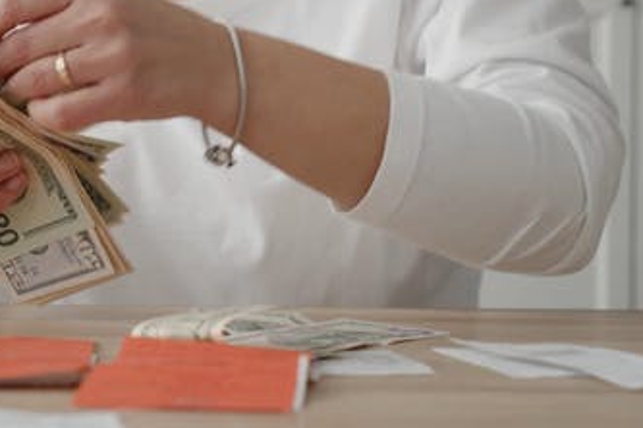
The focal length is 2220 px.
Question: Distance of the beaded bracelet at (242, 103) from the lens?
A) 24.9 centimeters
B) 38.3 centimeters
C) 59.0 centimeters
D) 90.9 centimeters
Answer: D) 90.9 centimeters

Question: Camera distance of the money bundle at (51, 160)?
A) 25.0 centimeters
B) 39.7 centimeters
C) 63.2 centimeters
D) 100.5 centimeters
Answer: D) 100.5 centimeters

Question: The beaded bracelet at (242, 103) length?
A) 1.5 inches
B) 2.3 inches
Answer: B) 2.3 inches

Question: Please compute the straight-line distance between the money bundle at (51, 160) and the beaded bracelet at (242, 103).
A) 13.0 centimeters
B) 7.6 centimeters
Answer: A) 13.0 centimeters

